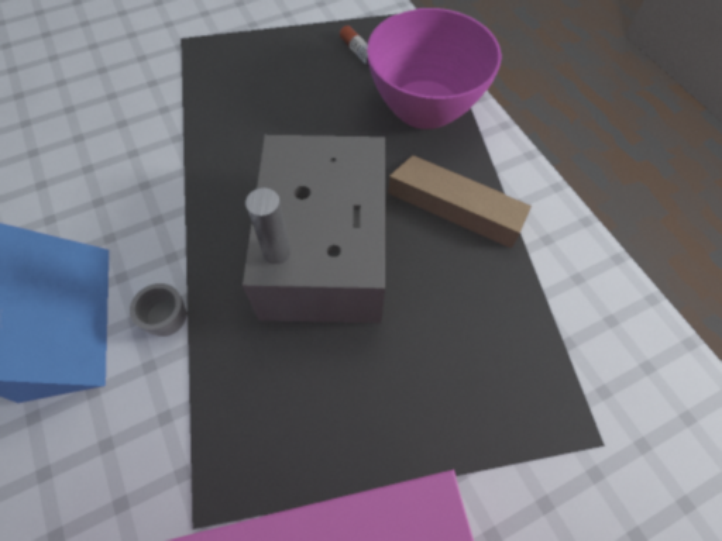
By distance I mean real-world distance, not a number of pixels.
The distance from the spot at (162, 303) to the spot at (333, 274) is 14.2 cm.
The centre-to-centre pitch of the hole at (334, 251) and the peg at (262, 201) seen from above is 3.8 cm.
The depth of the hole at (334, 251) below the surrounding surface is 0.9 cm.
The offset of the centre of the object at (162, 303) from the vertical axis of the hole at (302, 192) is 12.5 cm.
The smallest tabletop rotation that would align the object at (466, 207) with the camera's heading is 62 degrees.
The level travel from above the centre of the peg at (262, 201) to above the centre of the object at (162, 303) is 9.2 cm.
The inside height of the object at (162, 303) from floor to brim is 1.9 cm.
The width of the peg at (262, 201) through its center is 1.9 cm.
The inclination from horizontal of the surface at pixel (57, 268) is 47 degrees.
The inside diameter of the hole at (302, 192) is 1.2 cm.
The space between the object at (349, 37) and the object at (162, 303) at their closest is 28.9 cm.
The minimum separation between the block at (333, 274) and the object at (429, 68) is 4.8 cm.
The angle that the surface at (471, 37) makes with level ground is 76 degrees.
